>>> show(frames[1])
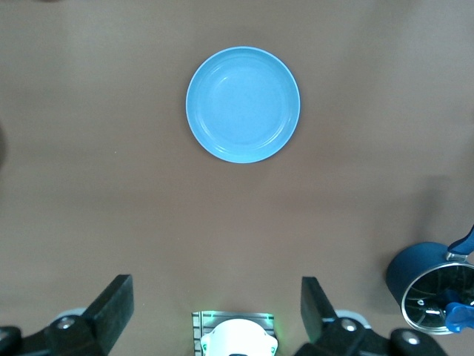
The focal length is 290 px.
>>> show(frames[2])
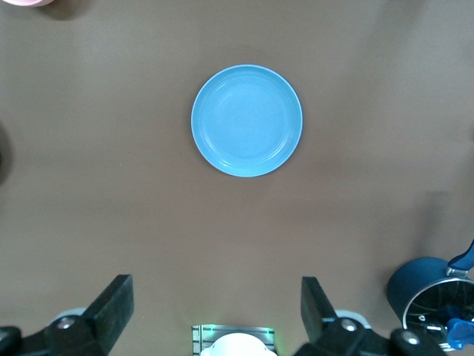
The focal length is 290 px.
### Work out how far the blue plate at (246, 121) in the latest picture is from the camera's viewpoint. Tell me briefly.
I'd say 53.1 cm.

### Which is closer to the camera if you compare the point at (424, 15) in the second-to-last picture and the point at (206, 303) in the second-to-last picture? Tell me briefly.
It's the point at (424, 15) in the second-to-last picture.

